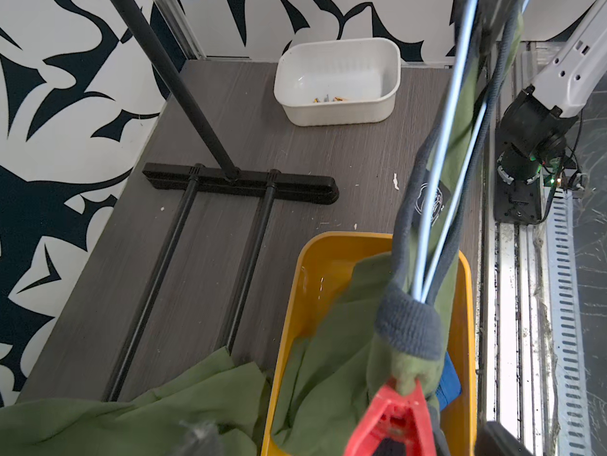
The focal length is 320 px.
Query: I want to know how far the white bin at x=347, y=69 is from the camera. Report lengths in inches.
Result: roughly 28 in
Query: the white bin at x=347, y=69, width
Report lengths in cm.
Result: roughly 17 cm
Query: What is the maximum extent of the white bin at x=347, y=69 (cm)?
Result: roughly 26 cm
